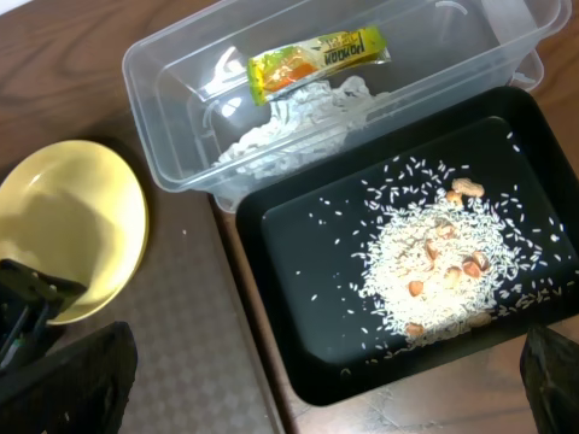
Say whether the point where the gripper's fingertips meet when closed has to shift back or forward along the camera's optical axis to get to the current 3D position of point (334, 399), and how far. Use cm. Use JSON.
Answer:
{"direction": "forward", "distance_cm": 22.8}

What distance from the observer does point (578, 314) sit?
11.36 inches

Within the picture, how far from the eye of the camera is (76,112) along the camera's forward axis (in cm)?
45.8

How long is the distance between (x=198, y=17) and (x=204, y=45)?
0.028 metres

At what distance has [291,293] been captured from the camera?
0.365 meters

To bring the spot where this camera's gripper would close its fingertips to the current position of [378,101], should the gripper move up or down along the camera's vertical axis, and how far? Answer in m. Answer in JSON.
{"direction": "up", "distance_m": 0.117}

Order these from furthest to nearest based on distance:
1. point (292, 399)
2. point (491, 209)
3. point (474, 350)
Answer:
1. point (292, 399)
2. point (491, 209)
3. point (474, 350)

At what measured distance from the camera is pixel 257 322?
37.2 centimetres

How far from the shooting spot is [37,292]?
329mm

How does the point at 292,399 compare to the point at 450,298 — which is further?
the point at 292,399

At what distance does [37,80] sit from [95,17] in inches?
3.92

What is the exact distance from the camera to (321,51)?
0.365 meters

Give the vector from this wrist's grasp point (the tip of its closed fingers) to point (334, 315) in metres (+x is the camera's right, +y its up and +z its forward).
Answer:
(0.033, -0.054, 0.257)

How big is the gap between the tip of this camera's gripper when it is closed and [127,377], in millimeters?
49

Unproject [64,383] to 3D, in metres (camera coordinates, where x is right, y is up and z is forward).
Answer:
(-0.044, -0.033, 0.080)

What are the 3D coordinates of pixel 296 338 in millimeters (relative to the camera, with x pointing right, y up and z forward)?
(7, -109, 354)

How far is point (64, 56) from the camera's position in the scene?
1.558 feet

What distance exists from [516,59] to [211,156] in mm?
274

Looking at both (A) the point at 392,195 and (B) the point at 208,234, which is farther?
(B) the point at 208,234

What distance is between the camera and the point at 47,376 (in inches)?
3.00

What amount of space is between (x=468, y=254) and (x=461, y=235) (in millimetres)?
18

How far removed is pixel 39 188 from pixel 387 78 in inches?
15.32

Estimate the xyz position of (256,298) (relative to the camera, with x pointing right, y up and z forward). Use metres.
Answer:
(-0.030, -0.077, 0.375)

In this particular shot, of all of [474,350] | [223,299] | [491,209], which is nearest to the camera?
[474,350]

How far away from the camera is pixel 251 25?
1.107 ft

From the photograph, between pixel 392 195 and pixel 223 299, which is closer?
pixel 392 195

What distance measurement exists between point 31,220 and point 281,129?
29.6 cm
